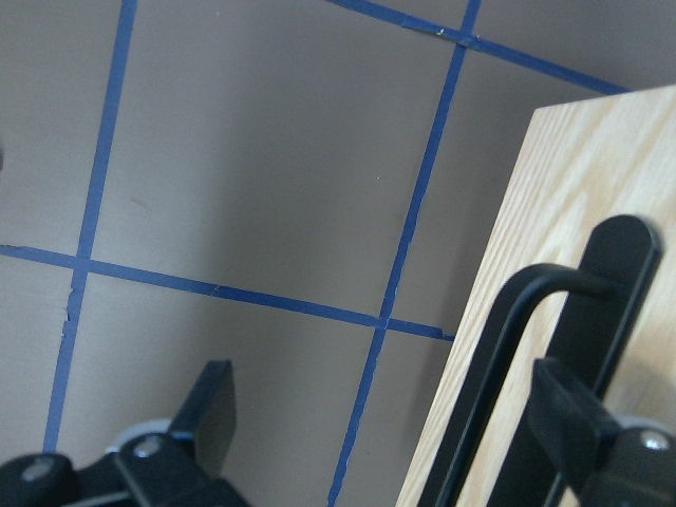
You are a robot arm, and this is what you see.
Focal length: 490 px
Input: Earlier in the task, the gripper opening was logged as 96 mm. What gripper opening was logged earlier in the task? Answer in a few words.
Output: It was 96 mm.
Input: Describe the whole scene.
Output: A grey surface is marked with crossing blue lines that form a grid. On the right is a light wooden panel with a black bent handle fixed to a black plate. Black gripper parts with metal fasteners show at the lower left and lower right.
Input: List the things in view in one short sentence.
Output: In view are a grey surface with blue lines, a pale wooden panel, a black handle on a black plate, and black gripper parts.
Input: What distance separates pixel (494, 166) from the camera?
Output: Approximately 0.409 meters
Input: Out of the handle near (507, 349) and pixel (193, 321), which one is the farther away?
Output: Pixel (193, 321)
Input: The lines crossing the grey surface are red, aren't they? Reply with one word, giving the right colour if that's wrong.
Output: Blue
